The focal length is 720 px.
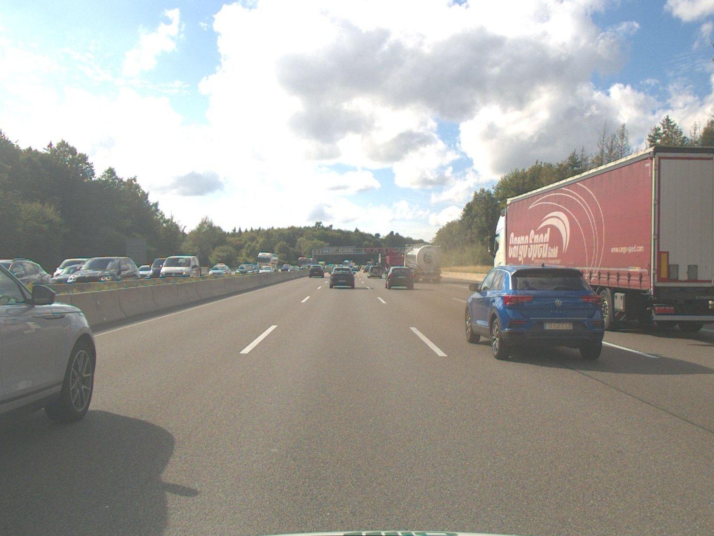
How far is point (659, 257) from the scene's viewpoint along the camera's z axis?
14841 mm

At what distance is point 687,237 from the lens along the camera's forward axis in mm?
13641

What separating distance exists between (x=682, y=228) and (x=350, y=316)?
33.7ft

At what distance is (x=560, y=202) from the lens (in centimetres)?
2167

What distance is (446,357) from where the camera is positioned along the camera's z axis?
12127mm

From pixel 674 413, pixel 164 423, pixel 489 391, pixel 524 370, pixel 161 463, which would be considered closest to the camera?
pixel 161 463

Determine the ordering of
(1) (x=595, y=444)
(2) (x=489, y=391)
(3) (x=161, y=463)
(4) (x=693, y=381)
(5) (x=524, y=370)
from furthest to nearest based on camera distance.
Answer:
(5) (x=524, y=370), (4) (x=693, y=381), (2) (x=489, y=391), (1) (x=595, y=444), (3) (x=161, y=463)

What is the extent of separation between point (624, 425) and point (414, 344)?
7325 mm

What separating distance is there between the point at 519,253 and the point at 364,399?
19.6 m

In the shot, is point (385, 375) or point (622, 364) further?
point (622, 364)

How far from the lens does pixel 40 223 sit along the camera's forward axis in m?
77.7

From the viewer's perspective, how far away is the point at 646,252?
50.8 ft

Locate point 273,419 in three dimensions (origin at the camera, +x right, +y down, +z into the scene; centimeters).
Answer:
(-83, 143, 717)

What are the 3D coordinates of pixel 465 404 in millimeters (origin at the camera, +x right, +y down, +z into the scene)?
(1201, 1439, 7965)

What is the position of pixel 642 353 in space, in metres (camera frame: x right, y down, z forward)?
(5.09, 1.46, 12.80)

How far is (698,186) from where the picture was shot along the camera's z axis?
46.1ft

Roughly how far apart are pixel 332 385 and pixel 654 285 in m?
8.65

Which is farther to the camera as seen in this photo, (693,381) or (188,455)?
(693,381)

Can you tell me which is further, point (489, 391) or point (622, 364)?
point (622, 364)

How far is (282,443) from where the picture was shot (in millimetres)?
6249

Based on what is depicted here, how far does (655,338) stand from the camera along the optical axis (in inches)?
608

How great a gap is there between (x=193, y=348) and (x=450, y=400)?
6.53 m

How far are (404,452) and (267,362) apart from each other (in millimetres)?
5690
